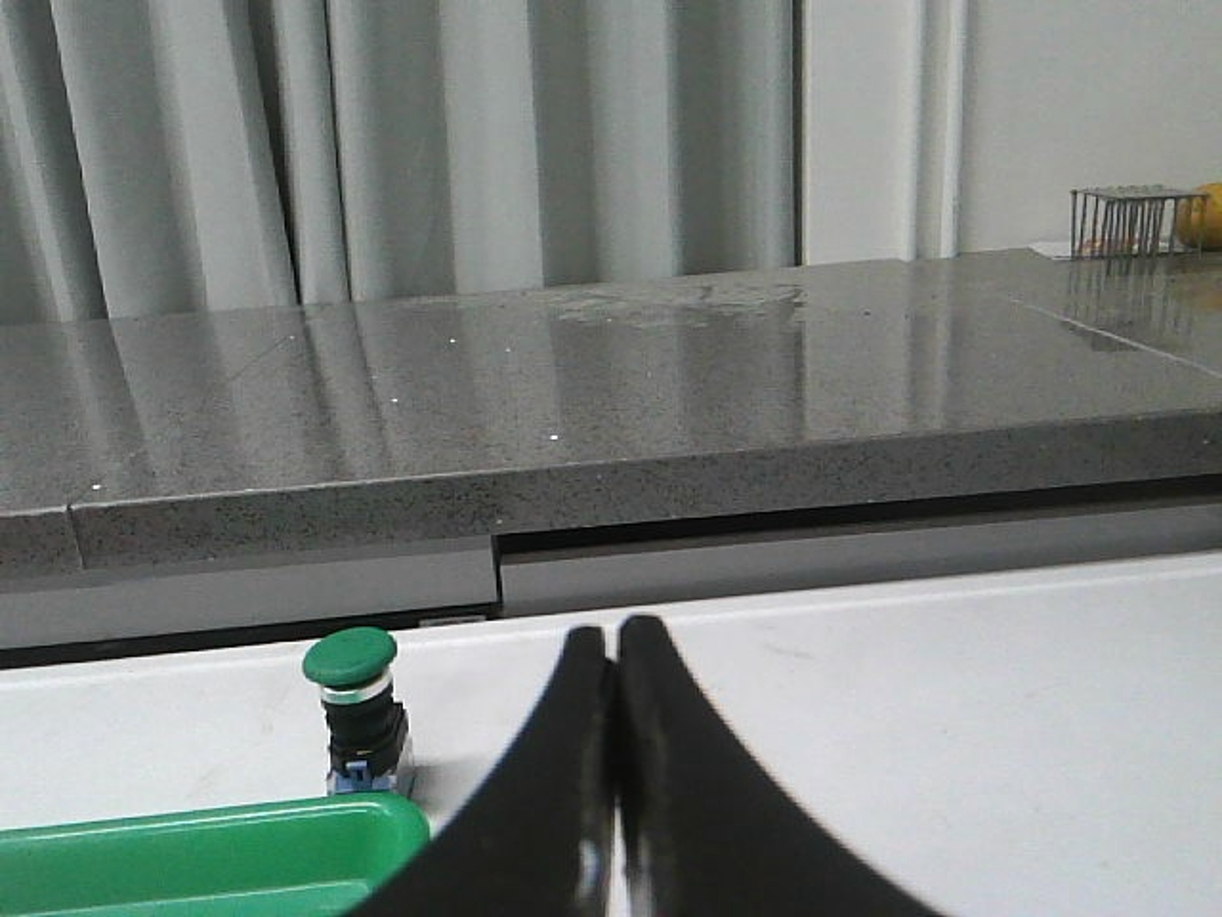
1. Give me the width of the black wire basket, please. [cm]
8.2 cm
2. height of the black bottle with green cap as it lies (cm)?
7.7 cm
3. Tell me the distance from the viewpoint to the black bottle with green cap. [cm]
39.7 cm
